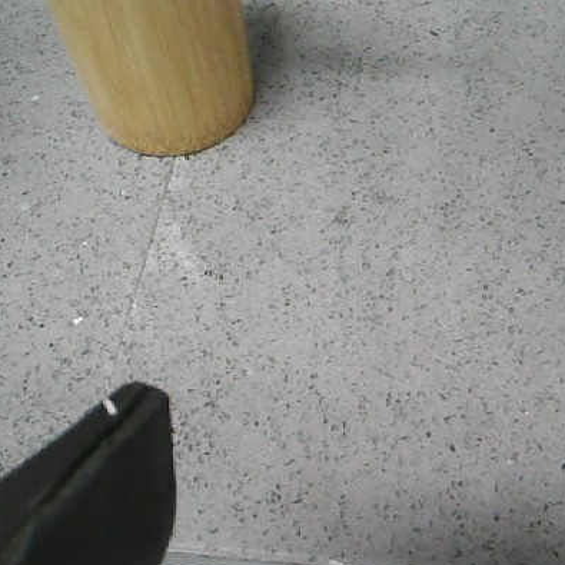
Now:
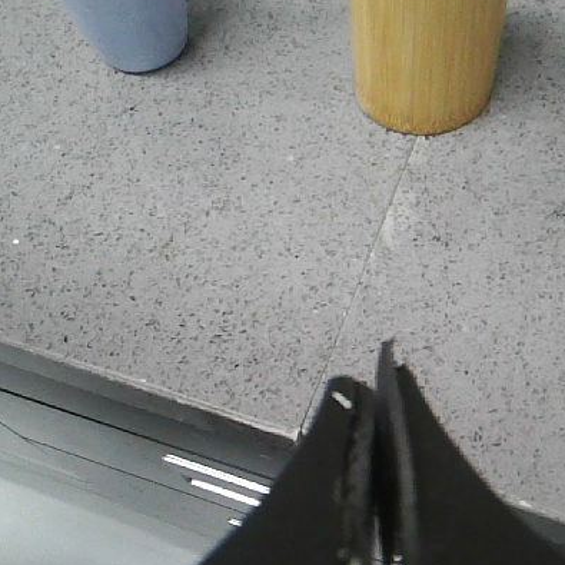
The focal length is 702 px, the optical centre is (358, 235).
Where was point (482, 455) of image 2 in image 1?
[283, 518]
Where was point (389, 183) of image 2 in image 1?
[148, 217]
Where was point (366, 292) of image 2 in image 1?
[132, 352]
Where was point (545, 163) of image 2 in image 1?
[320, 167]
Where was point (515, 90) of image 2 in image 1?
[280, 90]
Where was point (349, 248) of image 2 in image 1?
[106, 303]
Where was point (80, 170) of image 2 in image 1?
out of view
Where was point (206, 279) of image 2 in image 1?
out of view
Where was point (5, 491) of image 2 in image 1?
out of view
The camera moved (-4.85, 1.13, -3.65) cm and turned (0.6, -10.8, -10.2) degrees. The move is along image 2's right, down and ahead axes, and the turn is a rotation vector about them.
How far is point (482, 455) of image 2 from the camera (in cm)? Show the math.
Same point in image 1: (283, 518)
Lens distortion: small
Corrected for the turn = (283, 518) rotated by (-0.6, 10.8, 10.2) degrees = (366, 518)
Disparity in x = 366 - 482 = -116 px
Pixels from centre = 366 - 358 = 8 px
Depth = (focal length * move right - pixels from centre * move ahead) / disparity = (702 * (-4.85) - 8 * (-3.65)) / (-116) = (-3404.7 - (-29.2)) / (-116) = -3375.5 / (-116) = 29.1 cm
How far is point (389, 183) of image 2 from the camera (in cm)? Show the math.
Same point in image 1: (148, 217)
Lens distortion: small
Corrected for the turn = (148, 217) rotated by (-0.6, 10.8, 10.2) degrees = (291, 201)
Disparity in x = 291 - 389 = -98 px
Pixels from centre = 291 - 358 = -67 px
Depth = (focal length * move right - pixels from centre * move ahead) / disparity = (702 * (-4.85) - (-67) * (-3.65)) / (-98) = (-3404.7 - 244.55) / (-98) = -3649.25 / (-98) = 37.2 cm
